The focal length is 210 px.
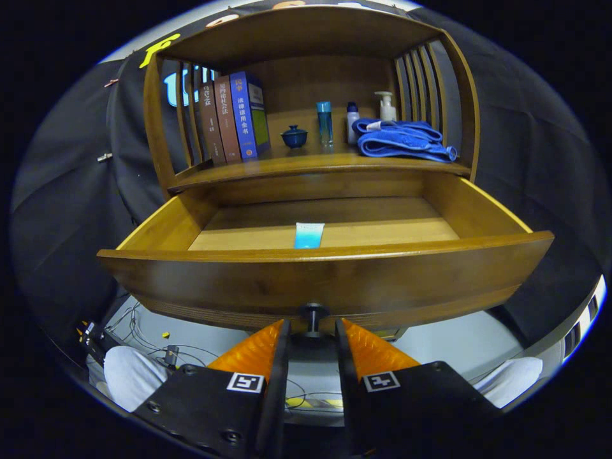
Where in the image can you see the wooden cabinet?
(310,38)

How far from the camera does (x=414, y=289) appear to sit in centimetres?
13.2

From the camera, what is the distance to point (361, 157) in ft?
1.103

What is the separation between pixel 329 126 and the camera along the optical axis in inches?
18.84

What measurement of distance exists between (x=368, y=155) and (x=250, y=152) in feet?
0.904

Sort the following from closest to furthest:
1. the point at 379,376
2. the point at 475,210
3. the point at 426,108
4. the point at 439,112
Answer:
the point at 379,376 < the point at 475,210 < the point at 439,112 < the point at 426,108

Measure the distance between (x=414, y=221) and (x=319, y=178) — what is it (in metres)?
0.215

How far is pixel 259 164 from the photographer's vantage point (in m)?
0.363

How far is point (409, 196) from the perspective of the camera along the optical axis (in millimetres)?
427

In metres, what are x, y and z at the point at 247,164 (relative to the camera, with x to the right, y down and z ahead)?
(-0.115, -0.145, 0.378)

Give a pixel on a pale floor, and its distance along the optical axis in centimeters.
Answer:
[456, 344], 57.1 centimeters

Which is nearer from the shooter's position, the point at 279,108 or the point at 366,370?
the point at 366,370

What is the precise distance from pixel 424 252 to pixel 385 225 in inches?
9.13

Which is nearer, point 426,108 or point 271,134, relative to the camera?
point 426,108

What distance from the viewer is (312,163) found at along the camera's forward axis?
1.056ft

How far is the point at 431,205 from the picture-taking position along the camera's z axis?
389mm

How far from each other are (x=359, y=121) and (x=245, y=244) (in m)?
0.335

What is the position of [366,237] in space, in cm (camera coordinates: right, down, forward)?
(9.4, 1.4, 31.3)

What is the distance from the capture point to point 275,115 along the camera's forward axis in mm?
538
